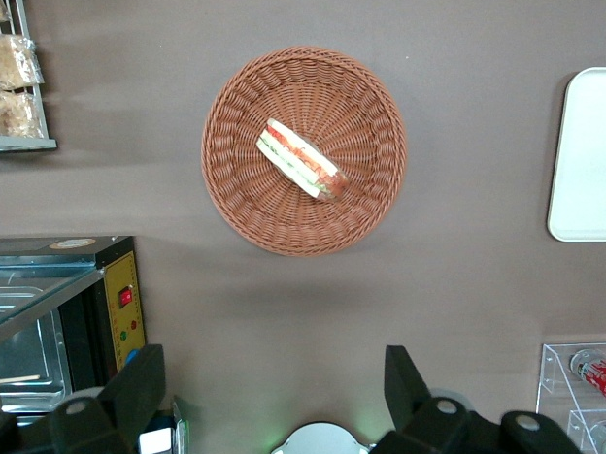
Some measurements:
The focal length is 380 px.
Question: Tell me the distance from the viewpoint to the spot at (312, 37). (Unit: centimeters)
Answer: 55.8

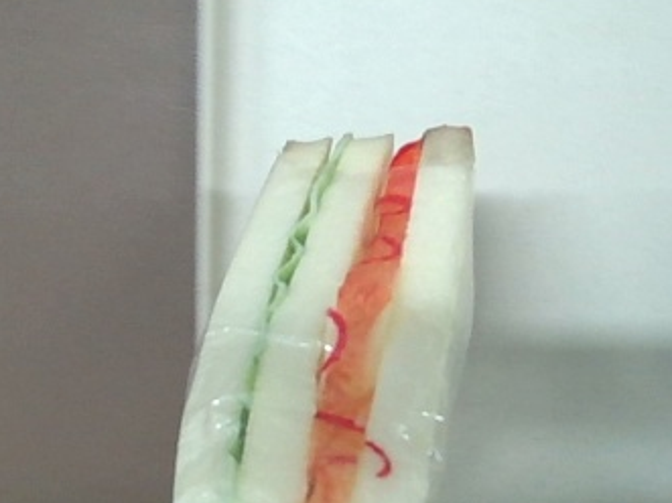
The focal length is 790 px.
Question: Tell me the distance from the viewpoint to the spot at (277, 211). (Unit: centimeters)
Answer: 18.6

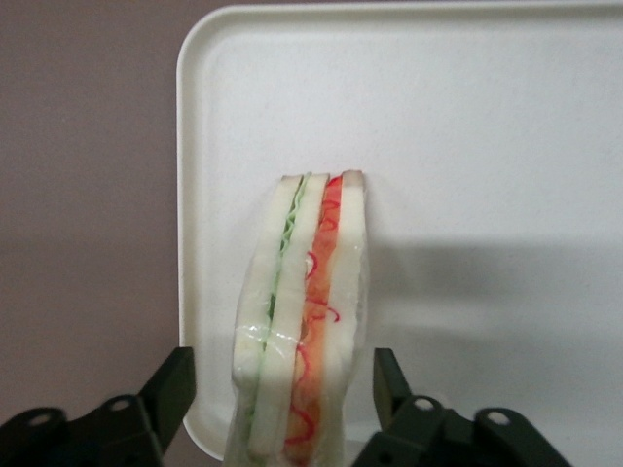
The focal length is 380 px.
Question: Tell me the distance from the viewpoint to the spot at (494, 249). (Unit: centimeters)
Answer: 20.6

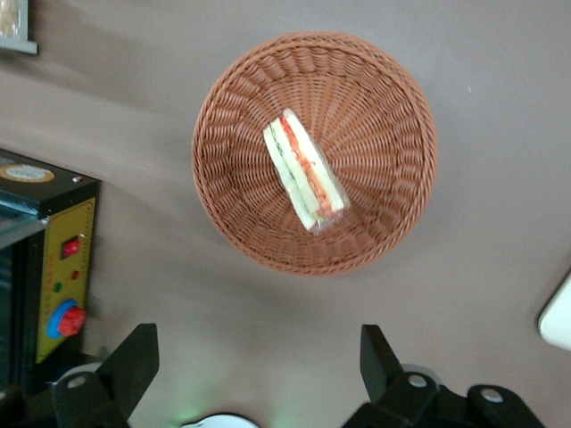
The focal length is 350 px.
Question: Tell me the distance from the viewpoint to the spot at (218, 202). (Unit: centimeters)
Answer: 45.3

